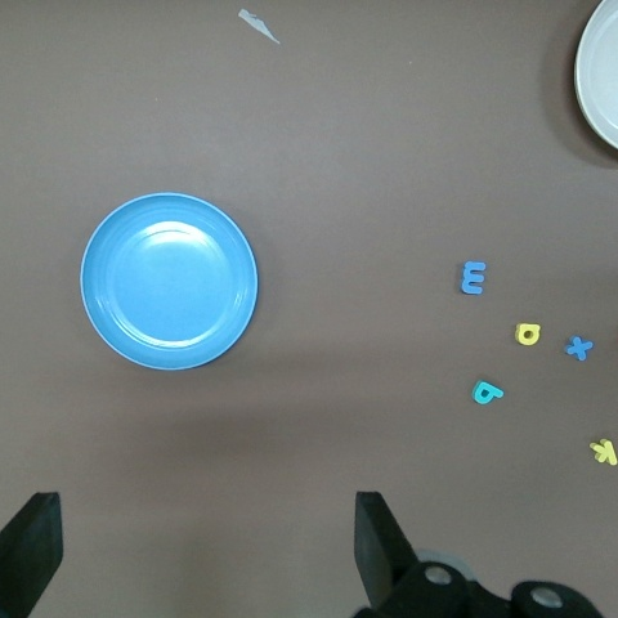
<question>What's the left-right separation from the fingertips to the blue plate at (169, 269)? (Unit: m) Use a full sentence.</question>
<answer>In the left-right direction, the blue plate at (169, 269) is displaced from the claw by 0.072 metres to the left.</answer>
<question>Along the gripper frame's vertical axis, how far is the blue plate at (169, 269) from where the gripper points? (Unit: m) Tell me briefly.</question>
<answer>Move the gripper 0.078 metres up.</answer>
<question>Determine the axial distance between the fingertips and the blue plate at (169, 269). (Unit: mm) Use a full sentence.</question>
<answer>In the pointing direction, the distance still to close between the jaws and the blue plate at (169, 269) is 416 millimetres.</answer>
